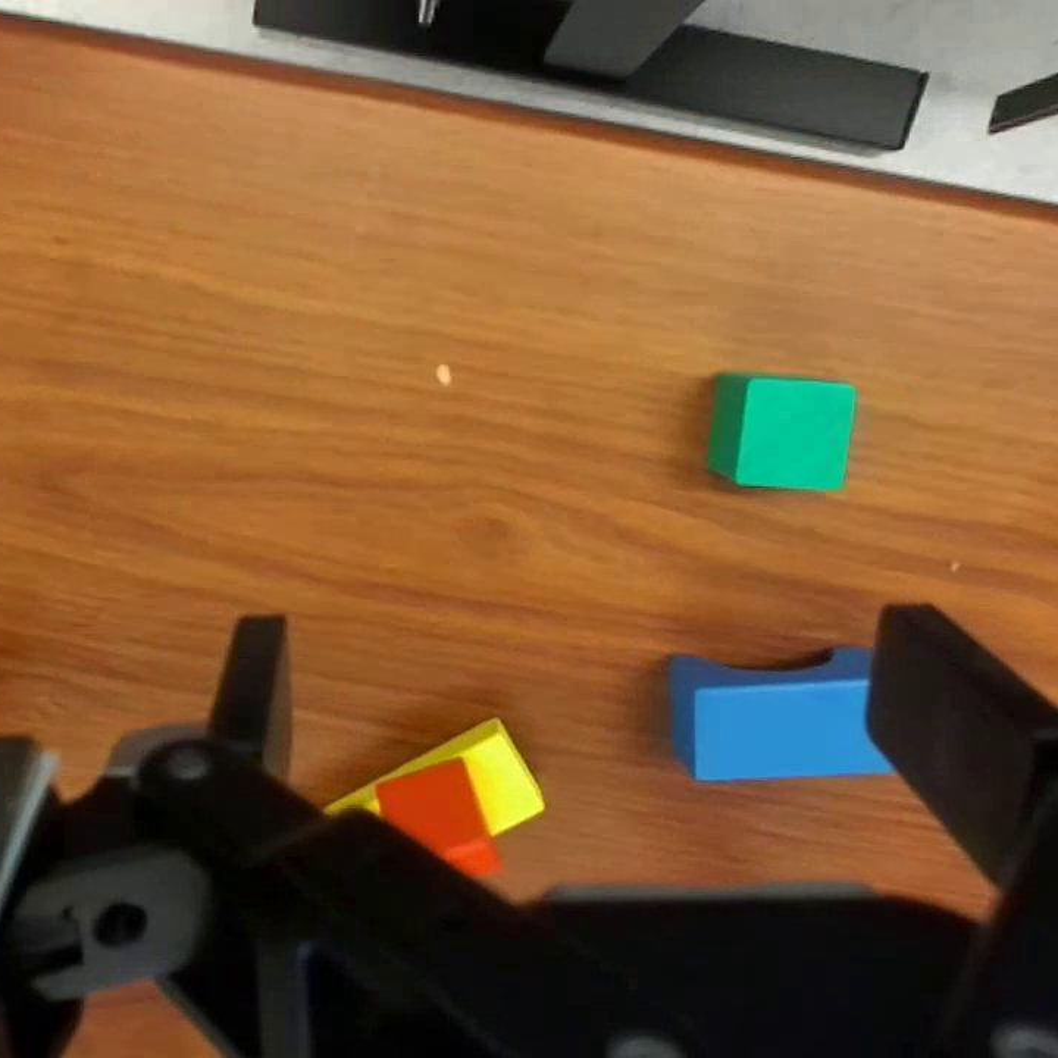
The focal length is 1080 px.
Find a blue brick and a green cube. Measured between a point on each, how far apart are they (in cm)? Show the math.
Blue brick: at (764, 725), depth ~ 33.0 cm
Green cube: at (785, 416), depth ~ 30.6 cm
Offset across the image ~ 9.2 cm
Depth offset = 33.0 - 30.6 = 2.4 cm
Distance = sqrt(offset across the image**2 + depth offset**2) = sqrt(9.2**2 + 2.4**2) = 9.5 cm
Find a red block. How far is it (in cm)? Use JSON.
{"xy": [425, 798], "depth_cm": 33.6}
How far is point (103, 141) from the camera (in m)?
0.32
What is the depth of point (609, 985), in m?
0.07
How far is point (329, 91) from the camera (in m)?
0.32
